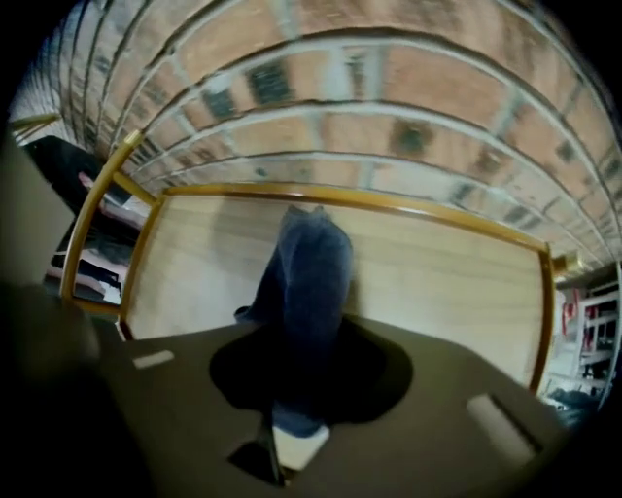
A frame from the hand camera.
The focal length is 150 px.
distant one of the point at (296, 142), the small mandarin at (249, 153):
No small mandarin in view.
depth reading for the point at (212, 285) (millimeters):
129
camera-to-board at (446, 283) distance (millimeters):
89
